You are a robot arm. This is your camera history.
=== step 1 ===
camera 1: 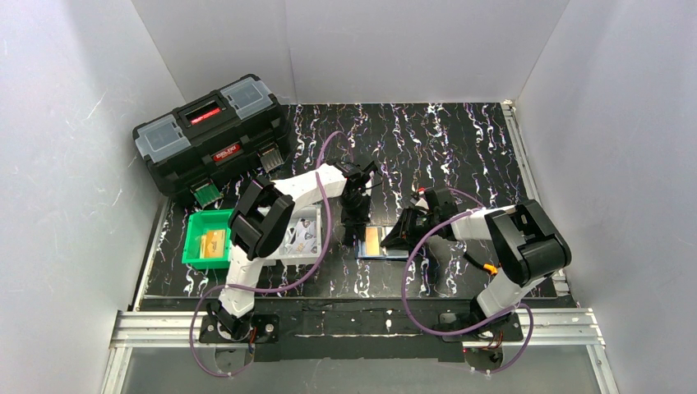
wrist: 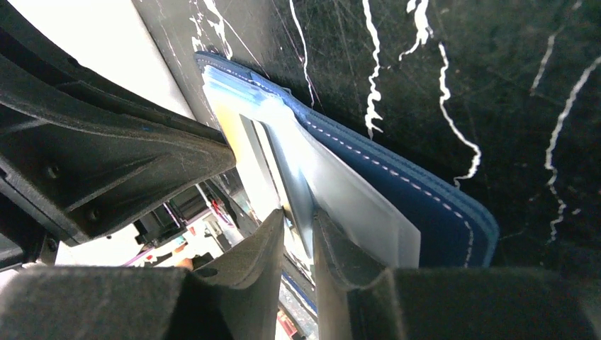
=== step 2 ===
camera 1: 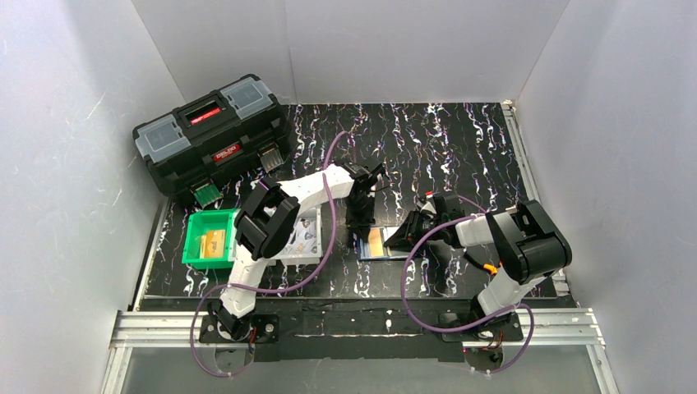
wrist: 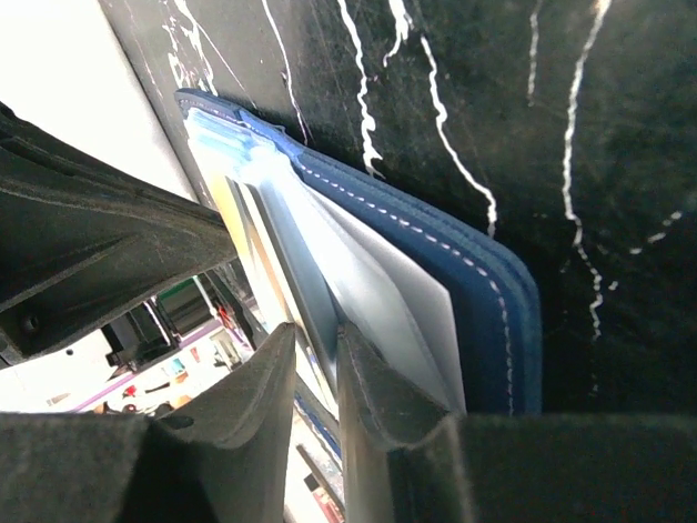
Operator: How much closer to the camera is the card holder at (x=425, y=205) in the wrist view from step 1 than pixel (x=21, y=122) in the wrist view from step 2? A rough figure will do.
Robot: 69 mm.
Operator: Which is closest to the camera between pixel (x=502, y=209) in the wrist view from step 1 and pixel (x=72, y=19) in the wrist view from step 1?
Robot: Pixel (x=502, y=209) in the wrist view from step 1.
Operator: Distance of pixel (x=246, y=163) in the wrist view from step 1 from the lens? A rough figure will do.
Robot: 157 mm.
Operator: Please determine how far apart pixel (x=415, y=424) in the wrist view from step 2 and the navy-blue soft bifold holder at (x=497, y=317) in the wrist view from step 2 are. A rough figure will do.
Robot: 20 mm.
